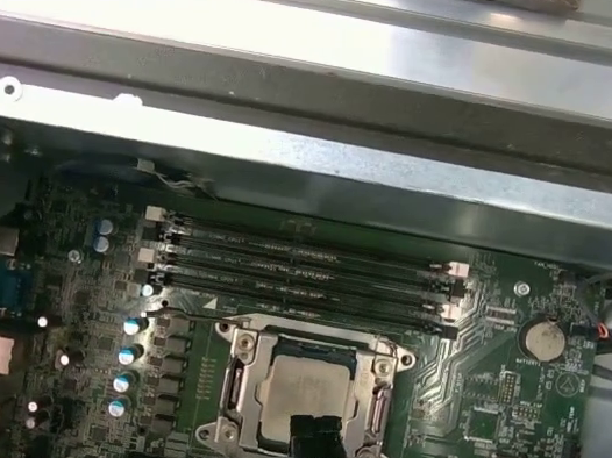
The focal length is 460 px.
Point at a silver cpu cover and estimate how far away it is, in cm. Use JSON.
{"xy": [292, 367], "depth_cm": 22.7}
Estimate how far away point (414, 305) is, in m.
0.232
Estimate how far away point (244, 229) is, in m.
0.235
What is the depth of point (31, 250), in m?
0.230
